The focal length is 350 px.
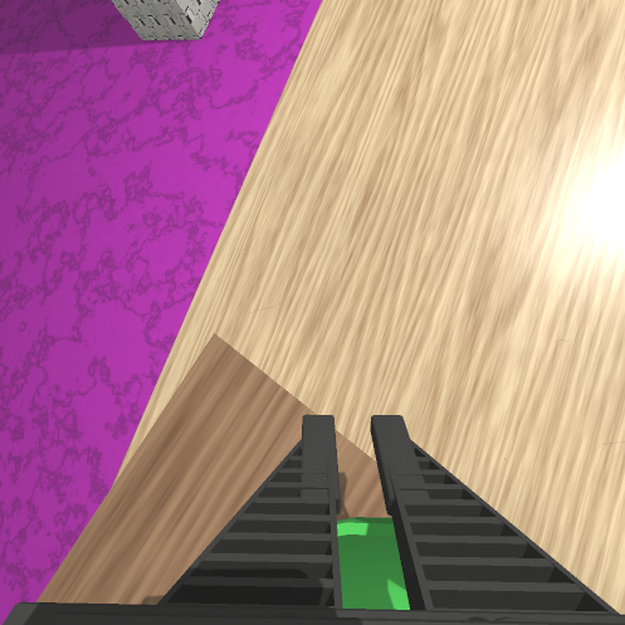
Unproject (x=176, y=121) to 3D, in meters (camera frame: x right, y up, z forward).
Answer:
(-0.548, 0.768, 1.354)

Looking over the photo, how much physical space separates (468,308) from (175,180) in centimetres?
135.6

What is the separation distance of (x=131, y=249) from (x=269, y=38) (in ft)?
3.173

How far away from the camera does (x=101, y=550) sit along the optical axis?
0.198 metres

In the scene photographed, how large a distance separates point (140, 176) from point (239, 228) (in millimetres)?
1385

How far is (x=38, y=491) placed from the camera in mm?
1152

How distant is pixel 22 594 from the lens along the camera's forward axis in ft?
3.550

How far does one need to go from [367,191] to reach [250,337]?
4.22 inches

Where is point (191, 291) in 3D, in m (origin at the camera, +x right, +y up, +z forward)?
(-0.403, 0.072, 1.140)

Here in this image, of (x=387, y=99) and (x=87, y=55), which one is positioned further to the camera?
(x=87, y=55)

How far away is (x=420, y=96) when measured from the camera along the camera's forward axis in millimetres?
200

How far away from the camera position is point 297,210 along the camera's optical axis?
209mm

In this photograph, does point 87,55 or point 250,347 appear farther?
point 87,55

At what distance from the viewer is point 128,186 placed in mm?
1354

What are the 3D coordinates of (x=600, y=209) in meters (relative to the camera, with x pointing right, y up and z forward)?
(0.130, 0.047, 0.159)

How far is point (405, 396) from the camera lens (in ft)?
0.548

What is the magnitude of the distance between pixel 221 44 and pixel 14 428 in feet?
5.515

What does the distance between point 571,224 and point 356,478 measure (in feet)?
0.505

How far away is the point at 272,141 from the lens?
22.7cm

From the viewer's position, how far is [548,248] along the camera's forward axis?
162 millimetres
